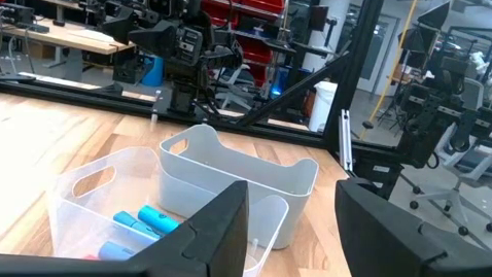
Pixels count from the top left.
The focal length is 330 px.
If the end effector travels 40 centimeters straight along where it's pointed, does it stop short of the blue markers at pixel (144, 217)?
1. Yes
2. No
2
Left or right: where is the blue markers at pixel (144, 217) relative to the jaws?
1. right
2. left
2
